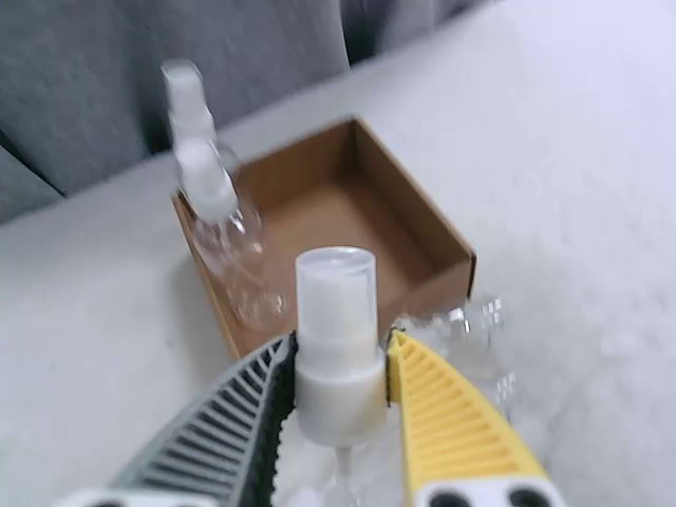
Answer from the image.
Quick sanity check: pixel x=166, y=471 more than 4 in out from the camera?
no

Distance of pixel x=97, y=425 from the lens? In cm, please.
33.5 cm

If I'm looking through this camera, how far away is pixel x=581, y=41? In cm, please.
42.9 cm

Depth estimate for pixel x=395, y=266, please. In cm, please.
35.4 cm

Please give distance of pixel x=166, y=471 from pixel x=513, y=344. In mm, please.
256 mm

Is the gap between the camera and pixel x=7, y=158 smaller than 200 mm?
no

